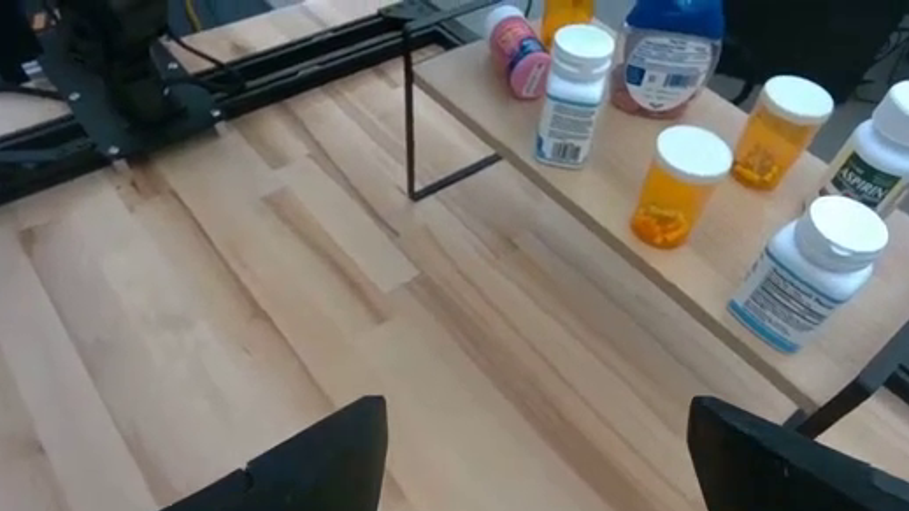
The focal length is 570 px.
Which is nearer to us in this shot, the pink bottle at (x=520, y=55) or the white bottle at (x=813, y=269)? white bottle
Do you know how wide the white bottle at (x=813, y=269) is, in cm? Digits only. 4.9
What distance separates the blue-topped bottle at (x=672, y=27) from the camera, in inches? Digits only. 15.6
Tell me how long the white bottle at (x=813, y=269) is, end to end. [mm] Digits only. 88
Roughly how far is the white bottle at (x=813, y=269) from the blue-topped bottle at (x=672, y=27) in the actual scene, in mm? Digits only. 210
